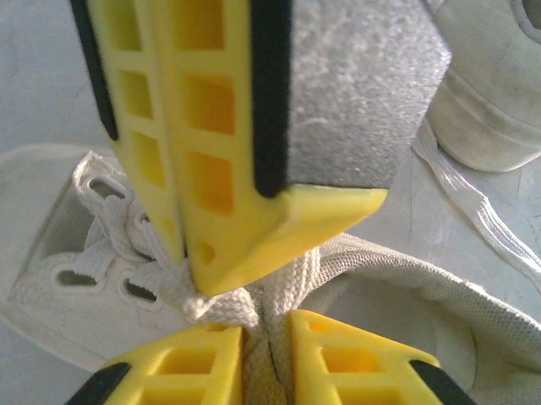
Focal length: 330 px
Is the gap between the camera and the spot at (x=497, y=265) smaller than 40 cm?
A: No
B: Yes
B
Is the gap between the camera and the spot at (x=68, y=35) smaller than 50 cm?
A: No
B: Yes
B
Is the gap between the camera and the spot at (x=234, y=364) smaller than 16 cm?
A: Yes
B: No
A
Is the gap between the camera and the spot at (x=158, y=310) smaller than 20 cm?
A: No
B: Yes
B
Is the gap between the camera and the spot at (x=404, y=362) smaller than 10 cm?
A: Yes
B: No
A
Is the gap between the camera and the spot at (x=417, y=213) smaller than 9.5 cm?
A: Yes
B: No
B
how far away is the spot at (x=101, y=133) from the camera in this shot
A: 39 cm
B: 20 cm
C: 11 cm
D: 75 cm
B
